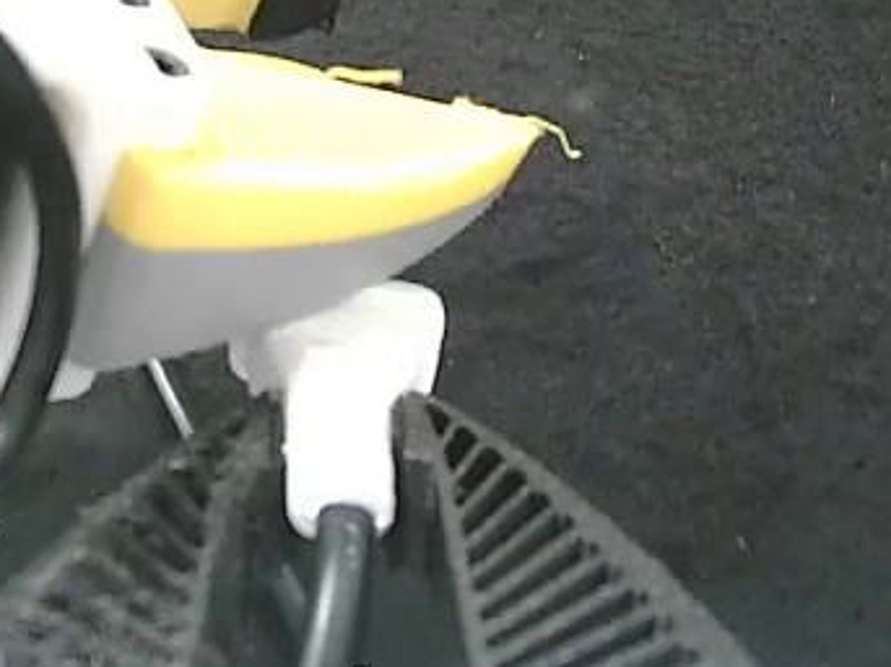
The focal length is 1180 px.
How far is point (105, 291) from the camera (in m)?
0.107
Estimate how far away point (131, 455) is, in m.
0.204
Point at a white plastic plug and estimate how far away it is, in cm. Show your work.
Location: (344, 364)
Opposite edges: (327, 309), (394, 487)
Size in pixels = √((394 - 327)² + (487 - 309)²) = 190 px
Real size ≈ 2.0 cm
Depth = focal length × real size / size in pixels = 1180 × 2.0 / 190 = 12.4 cm
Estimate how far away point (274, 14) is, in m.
0.162
